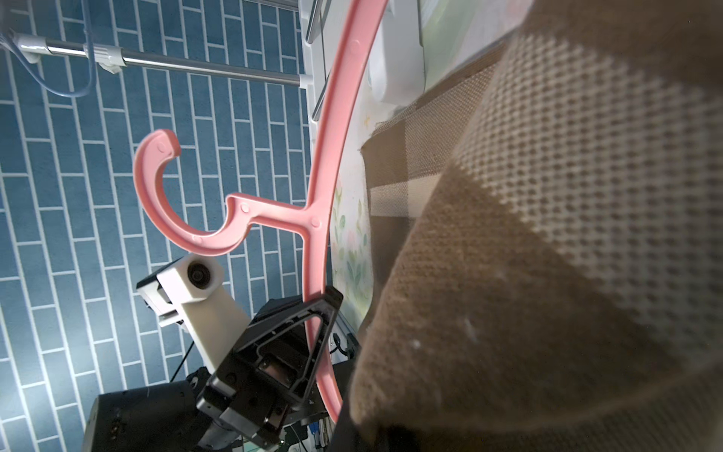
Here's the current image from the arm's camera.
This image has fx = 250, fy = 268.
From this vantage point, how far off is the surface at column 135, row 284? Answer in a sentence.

In this image, the depth of the surface at column 135, row 284 is roughly 584 mm.

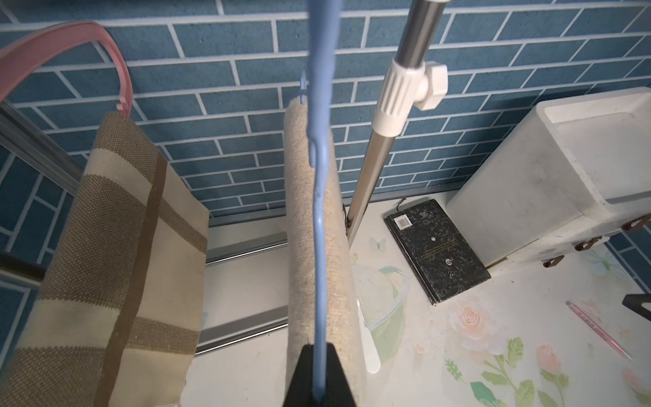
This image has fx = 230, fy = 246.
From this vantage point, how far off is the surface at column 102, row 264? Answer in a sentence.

In this image, the depth of the surface at column 102, row 264 is roughly 225 mm.

